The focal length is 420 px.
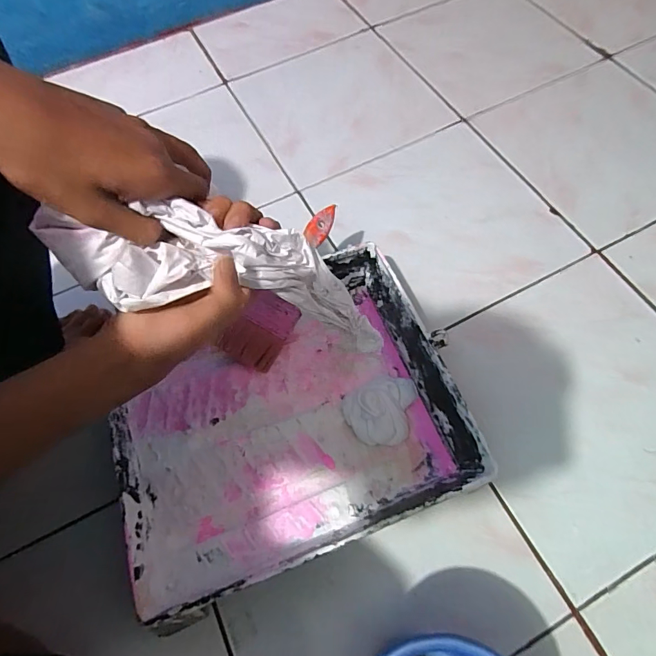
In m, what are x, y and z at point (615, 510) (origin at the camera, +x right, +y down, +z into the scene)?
(0.296, 0.188, 0.433)

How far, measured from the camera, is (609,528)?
0.425m

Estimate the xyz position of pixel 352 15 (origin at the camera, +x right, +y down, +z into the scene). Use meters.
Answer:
(0.048, -0.611, 0.822)

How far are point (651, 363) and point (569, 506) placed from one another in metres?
0.201

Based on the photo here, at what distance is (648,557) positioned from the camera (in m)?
0.411

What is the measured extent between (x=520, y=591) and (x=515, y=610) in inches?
0.66

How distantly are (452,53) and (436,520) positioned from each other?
30.96 inches

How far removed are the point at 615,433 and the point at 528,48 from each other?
0.694 m

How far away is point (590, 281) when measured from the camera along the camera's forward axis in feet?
1.796

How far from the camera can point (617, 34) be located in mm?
749

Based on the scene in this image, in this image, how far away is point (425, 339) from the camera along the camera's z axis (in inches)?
17.97

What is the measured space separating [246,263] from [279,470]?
0.241 meters

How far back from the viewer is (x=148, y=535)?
0.406 m

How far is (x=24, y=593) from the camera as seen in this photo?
42.0 cm

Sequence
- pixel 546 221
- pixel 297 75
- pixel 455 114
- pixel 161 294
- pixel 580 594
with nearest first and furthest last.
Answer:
pixel 161 294 < pixel 580 594 < pixel 546 221 < pixel 455 114 < pixel 297 75

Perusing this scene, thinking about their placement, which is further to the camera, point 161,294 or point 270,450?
point 270,450

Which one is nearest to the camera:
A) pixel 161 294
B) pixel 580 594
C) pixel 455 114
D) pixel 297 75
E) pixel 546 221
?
pixel 161 294

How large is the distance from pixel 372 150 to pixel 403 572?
0.586 m

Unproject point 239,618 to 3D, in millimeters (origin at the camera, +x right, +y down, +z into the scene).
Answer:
(-87, 284, 412)

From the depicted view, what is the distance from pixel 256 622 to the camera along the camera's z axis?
0.411m

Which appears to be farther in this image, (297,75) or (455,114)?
(297,75)

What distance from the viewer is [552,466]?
17.92 inches

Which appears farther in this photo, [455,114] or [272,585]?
[455,114]
